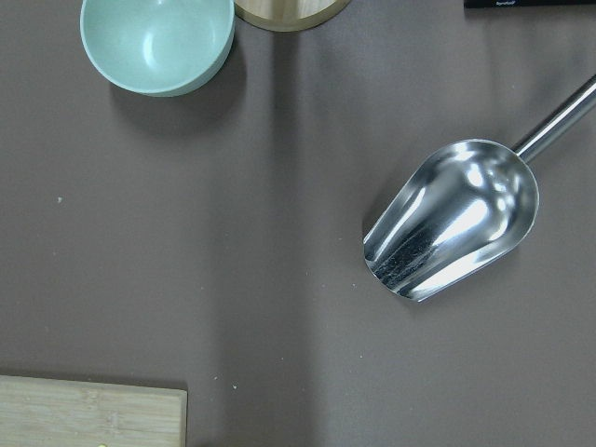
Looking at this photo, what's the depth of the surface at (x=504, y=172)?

Its depth is about 0.341 m.

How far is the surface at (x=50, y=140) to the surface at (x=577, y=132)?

I'd say 0.489 m.

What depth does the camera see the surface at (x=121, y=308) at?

Estimated at 0.407 m.

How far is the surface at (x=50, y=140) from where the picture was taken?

The camera is 0.425 m from the surface at (x=50, y=140).

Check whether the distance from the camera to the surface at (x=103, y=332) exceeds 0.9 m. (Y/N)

N

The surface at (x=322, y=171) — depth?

0.394 m or so.

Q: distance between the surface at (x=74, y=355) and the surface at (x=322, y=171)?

Just about 0.292 m.

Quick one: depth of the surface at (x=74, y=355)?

Its depth is about 0.409 m.

